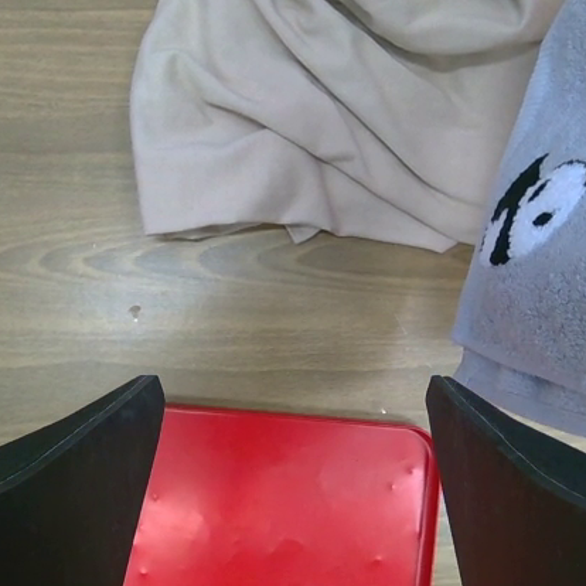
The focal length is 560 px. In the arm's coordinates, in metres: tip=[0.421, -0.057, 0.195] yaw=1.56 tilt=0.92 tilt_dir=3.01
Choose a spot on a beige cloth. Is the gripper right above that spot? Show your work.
Beige cloth: pixel (339, 102)
Going straight down, the gripper lands at: (260, 361)
Gap right in the picture ~ 0.042 m
Gap up in the picture ~ 0.143 m
Picture right, in the arm's axes = (cos(yaw), sin(yaw)) = (cos(1.56), sin(1.56)) = (0.011, 1.000)
Picture up, in the arm's axes = (-sin(yaw), cos(yaw)) = (-1.000, 0.011)
Move = gap right * picture right + gap up * picture up = 0.042 * (0.011, 1.000) + 0.143 * (-1.000, 0.011) = (-0.143, 0.044) m
New position = tip + move = (0.421, -0.057) + (-0.143, 0.044) = (0.278, -0.013) m
Distance to move = sqrt((-0.143)**2 + 0.044**2) = 0.150 m
Lined up (within 0.02 m)? 0.150 >= 0.02, so no
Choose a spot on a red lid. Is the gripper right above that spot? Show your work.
Red lid: pixel (286, 538)
Going straight down, the gripper lands at: (260, 361)
Gap right in the picture ~ 0.015 m
Gap up in the picture ~ -0.104 m
Picture right, in the arm's axes = (cos(yaw), sin(yaw)) = (cos(1.56), sin(1.56)) = (0.011, 1.000)
Picture up, in the arm's axes = (-sin(yaw), cos(yaw)) = (-1.000, 0.011)
Move = gap right * picture right + gap up * picture up = 0.015 * (0.011, 1.000) + (-0.104) * (-1.000, 0.011) = (0.104, 0.014) m
New position = tip + move = (0.421, -0.057) + (0.104, 0.014) = (0.525, -0.043) m
Distance to move = sqrt(0.104**2 + 0.014**2) = 0.105 m
Lined up (within 0.02 m)? 0.105 >= 0.02, so no
